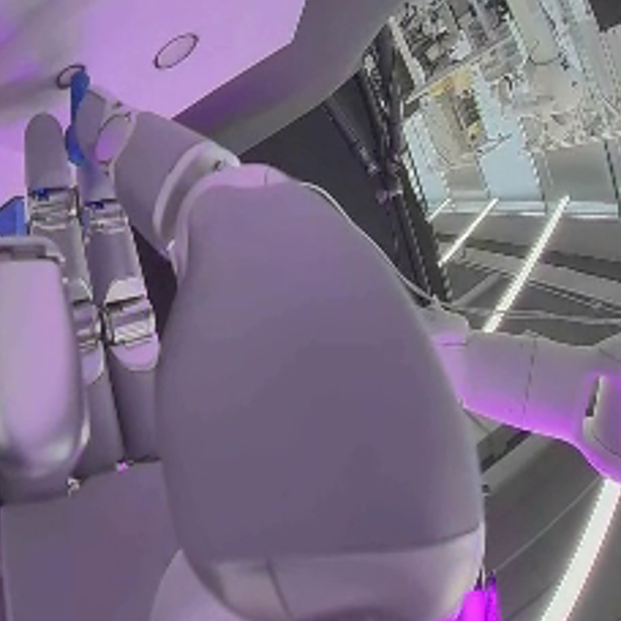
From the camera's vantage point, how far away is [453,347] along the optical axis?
0.506m

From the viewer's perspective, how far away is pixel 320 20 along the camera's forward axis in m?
0.239

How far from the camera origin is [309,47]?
28.8cm

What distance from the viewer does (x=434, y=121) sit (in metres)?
3.297

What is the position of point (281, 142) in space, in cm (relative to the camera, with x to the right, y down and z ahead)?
(-4.6, -24.7, 66.1)

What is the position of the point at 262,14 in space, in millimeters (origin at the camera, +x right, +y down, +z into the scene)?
(-19, -126, 172)

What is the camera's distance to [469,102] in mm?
3155

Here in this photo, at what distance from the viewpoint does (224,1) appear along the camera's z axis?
13.5cm

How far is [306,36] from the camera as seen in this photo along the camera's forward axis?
25.7 centimetres

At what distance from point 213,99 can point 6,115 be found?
18.3cm

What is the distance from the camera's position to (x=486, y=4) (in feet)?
8.748

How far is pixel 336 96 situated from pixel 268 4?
0.573m

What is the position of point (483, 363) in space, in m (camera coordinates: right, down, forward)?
(0.234, 0.060, 0.490)

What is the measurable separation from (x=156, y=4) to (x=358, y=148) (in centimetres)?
65.0

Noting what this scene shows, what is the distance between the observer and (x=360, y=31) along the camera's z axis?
1.114 feet

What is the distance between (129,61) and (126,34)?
0.061ft
